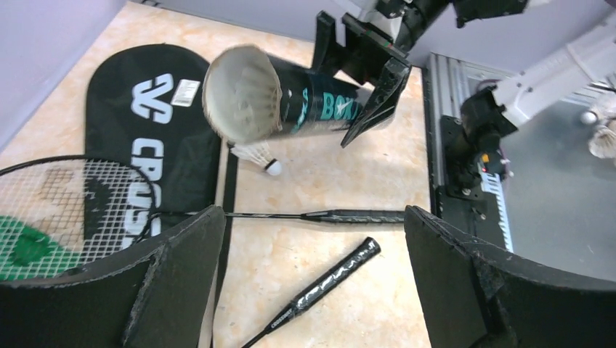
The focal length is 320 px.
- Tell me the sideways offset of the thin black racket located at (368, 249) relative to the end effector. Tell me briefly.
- From here, 3.3 inches to the right.
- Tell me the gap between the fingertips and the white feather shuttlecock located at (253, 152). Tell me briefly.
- Approximately 15.4 inches.
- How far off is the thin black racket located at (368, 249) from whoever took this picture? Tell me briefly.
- Somewhere near 18.8 inches.
